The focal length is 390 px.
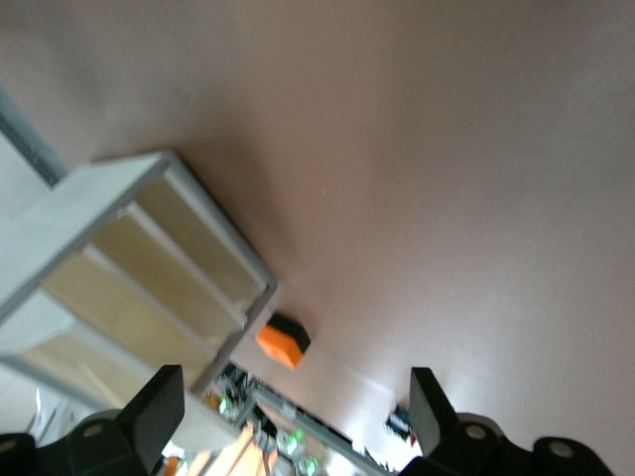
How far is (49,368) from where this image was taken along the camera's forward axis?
0.415 metres

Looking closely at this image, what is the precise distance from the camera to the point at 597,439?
452 mm

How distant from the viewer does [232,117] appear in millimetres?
381

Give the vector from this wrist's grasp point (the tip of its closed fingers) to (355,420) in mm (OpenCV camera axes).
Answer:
(114, 468, 971)

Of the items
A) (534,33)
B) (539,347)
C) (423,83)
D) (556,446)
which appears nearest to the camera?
(556,446)

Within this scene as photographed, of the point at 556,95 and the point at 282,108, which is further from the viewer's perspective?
the point at 282,108

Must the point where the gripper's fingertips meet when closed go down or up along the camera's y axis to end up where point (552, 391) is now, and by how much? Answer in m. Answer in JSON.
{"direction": "down", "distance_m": 0.106}

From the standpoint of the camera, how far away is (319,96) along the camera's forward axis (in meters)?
0.300

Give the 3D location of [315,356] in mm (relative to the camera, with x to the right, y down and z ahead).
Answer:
(-13, 255, 859)

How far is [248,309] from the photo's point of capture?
619mm

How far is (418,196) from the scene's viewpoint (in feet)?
1.056

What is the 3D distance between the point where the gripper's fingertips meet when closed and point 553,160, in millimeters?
204

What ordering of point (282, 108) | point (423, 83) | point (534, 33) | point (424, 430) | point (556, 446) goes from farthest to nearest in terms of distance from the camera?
point (282, 108)
point (423, 83)
point (534, 33)
point (424, 430)
point (556, 446)

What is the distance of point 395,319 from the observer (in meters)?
0.513

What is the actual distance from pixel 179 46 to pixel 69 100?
32.4 cm

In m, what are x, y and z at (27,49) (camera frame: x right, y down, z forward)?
(-0.394, -0.260, 0.513)

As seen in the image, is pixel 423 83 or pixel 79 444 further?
pixel 423 83

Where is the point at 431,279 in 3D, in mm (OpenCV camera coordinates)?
(114, 38, 398)

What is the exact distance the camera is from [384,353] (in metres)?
0.620

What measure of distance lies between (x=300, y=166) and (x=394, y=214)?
0.340ft

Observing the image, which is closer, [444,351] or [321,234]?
[321,234]

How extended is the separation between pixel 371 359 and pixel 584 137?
1.739ft

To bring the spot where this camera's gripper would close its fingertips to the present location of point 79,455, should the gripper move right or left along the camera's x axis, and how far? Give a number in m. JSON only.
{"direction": "left", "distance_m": 0.050}

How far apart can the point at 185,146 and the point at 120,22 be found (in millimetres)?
146

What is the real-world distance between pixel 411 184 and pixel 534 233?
99 mm

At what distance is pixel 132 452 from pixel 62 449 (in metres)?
0.029

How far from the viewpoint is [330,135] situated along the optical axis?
32.5cm
